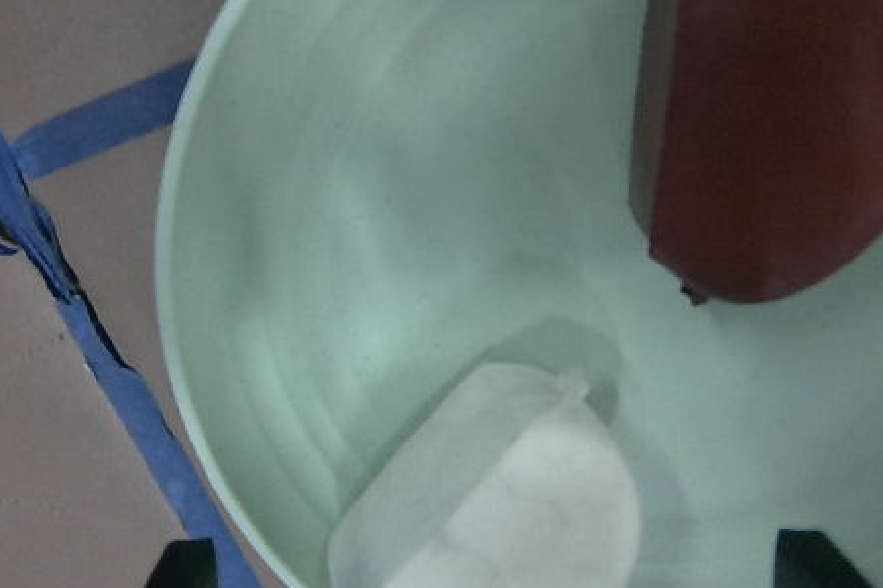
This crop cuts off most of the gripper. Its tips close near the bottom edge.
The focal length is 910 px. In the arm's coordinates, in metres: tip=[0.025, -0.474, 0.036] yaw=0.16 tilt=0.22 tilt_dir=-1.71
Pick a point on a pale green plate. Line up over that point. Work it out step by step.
Pale green plate: pixel (394, 209)
Going straight down, the gripper lands at: (489, 556)
Gap right in the picture ~ -0.018 m
Gap up in the picture ~ 0.054 m
Picture right, in the arm's axes = (cos(yaw), sin(yaw)) = (cos(0.16), sin(0.16)) = (0.987, 0.159)
Picture up, in the arm's axes = (-sin(yaw), cos(yaw)) = (-0.159, 0.987)
Move = gap right * picture right + gap up * picture up = -0.018 * (0.987, 0.159) + 0.054 * (-0.159, 0.987) = (-0.026, 0.050) m
New position = tip + move = (0.025, -0.474) + (-0.026, 0.050) = (-0.001, -0.424) m
Distance to move = sqrt((-0.026)**2 + 0.050**2) = 0.056 m
Already lined up (within 0.02 m)? 0.056 >= 0.02, so no
